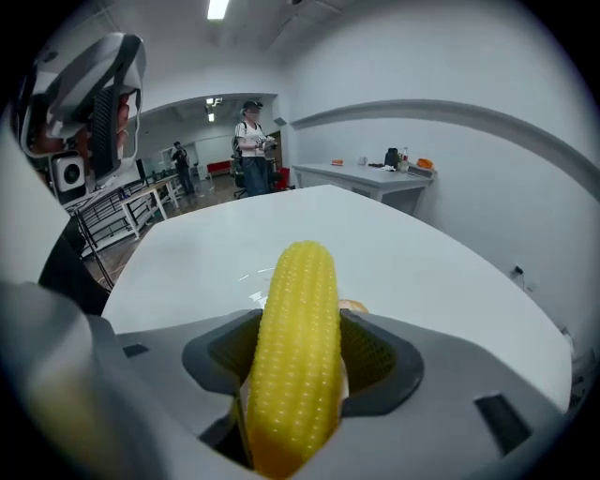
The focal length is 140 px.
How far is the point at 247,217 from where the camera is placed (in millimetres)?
342

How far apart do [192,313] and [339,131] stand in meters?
2.454

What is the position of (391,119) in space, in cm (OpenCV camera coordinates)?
(99.6, -130.6, 111.6)

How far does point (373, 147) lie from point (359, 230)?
1803 mm

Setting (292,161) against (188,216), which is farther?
(292,161)

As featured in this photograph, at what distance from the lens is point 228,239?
0.271m

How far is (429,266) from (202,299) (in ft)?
1.162

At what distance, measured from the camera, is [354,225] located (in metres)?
0.299

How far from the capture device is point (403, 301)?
148 millimetres

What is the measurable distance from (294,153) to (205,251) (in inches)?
124.94

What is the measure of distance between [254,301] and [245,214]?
0.856 ft

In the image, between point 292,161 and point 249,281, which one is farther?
point 292,161

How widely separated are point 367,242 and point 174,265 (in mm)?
362

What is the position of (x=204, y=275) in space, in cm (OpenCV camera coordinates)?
(-15.2, 5.8, 19.6)

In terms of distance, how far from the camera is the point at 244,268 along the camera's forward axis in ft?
0.682

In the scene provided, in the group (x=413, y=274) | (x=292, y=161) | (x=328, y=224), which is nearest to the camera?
(x=413, y=274)

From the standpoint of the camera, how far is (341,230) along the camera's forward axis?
0.286 metres

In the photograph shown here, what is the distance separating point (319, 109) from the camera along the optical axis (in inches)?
69.71

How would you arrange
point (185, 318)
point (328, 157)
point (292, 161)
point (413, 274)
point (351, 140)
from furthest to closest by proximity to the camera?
1. point (292, 161)
2. point (328, 157)
3. point (351, 140)
4. point (413, 274)
5. point (185, 318)

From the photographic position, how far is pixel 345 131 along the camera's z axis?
1.694 metres

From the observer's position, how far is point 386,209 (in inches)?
14.56

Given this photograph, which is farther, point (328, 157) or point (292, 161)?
point (292, 161)

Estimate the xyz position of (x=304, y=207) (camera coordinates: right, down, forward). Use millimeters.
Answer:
(10, -85, 382)
